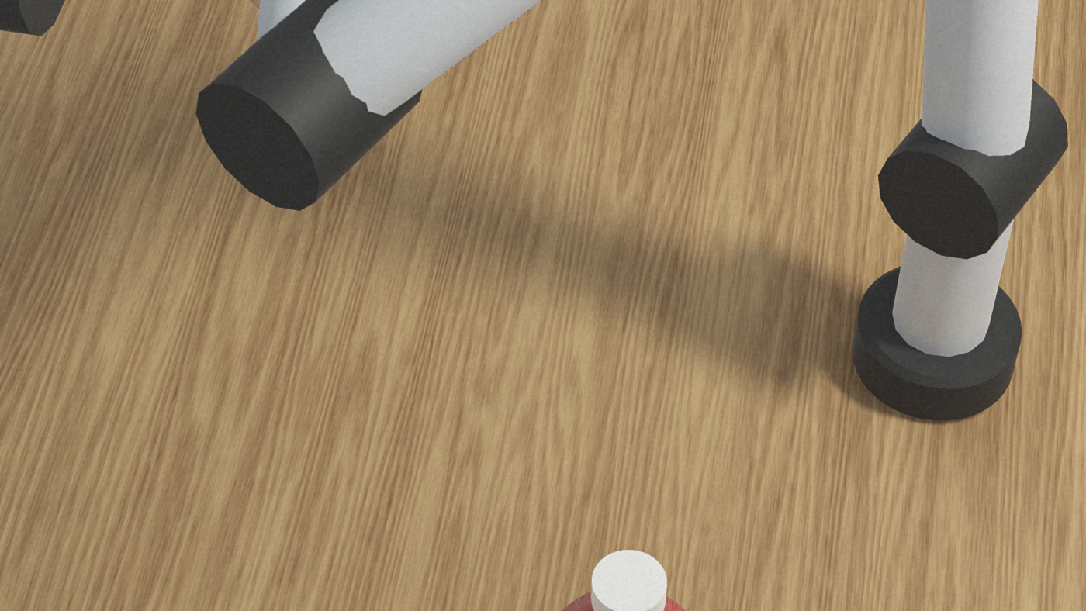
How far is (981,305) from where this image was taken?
120.3 centimetres

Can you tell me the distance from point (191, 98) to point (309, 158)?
449mm

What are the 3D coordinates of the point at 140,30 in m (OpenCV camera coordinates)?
(-0.236, -0.162, 1.423)

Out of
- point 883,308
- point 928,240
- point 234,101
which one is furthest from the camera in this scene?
point 883,308

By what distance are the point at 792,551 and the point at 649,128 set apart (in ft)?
0.96

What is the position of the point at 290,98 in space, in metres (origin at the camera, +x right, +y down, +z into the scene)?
(-0.099, -0.081, 0.954)

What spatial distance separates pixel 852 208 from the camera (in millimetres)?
1337

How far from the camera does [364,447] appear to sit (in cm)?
123.3

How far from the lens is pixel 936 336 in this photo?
3.990 feet

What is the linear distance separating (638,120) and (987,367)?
0.881ft

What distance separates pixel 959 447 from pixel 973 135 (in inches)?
7.81

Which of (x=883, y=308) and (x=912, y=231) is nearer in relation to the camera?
(x=912, y=231)

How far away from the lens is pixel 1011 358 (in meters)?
1.23

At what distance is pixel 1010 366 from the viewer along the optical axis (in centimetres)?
123.3

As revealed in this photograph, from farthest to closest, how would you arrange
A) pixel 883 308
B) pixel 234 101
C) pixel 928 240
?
pixel 883 308, pixel 928 240, pixel 234 101

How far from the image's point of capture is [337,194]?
1342 mm

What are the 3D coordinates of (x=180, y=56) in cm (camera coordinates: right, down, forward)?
(-21.1, -14.5, 141.0)

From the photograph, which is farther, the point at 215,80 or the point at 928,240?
the point at 928,240

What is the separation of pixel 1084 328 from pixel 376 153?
0.40 metres

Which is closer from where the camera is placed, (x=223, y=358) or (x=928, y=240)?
(x=928, y=240)

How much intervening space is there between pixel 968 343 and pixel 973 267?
0.204 ft

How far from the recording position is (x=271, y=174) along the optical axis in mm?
983

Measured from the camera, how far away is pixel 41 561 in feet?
3.90
